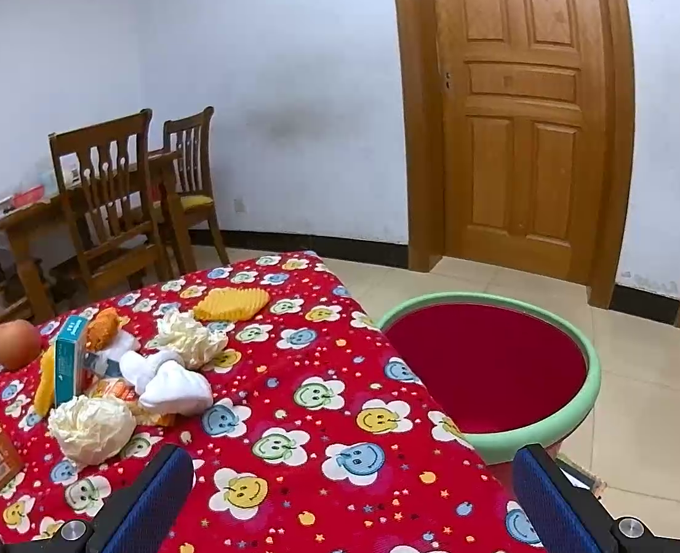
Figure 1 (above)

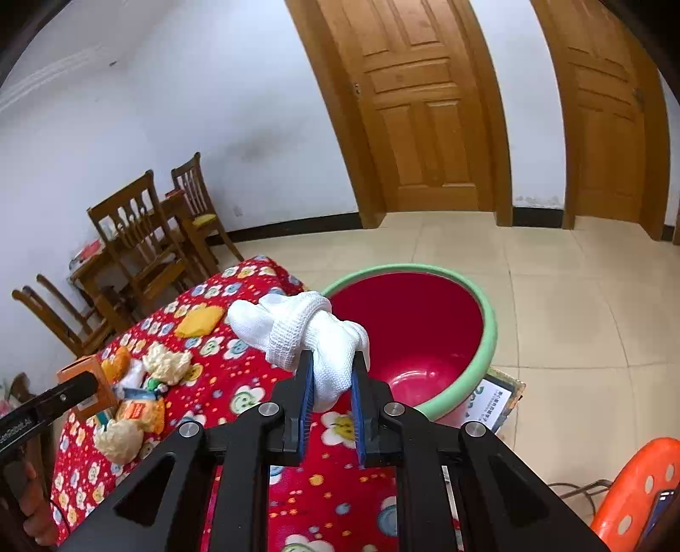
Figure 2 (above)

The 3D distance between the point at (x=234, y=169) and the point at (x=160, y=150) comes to 3.4 ft.
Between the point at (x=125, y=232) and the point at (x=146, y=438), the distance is 3.8 ft.
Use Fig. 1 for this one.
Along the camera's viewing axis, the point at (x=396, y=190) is 5.7 ft out.
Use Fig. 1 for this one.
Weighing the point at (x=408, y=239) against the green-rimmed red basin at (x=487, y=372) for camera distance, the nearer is the green-rimmed red basin at (x=487, y=372).
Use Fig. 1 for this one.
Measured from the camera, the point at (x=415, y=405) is 0.8 ft away.
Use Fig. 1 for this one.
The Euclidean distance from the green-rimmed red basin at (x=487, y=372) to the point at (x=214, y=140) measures 7.3 ft.
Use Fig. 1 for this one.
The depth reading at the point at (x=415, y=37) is 4.5 ft.
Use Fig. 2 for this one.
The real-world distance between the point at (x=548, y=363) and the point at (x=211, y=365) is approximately 3.0 ft.
